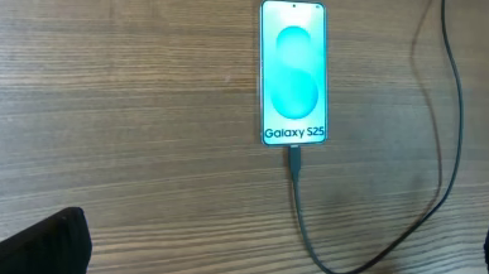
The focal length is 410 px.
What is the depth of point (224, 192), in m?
0.40
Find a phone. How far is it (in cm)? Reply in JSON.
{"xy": [292, 19], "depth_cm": 41.9}
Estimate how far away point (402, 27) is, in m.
0.48
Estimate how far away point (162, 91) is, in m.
0.38
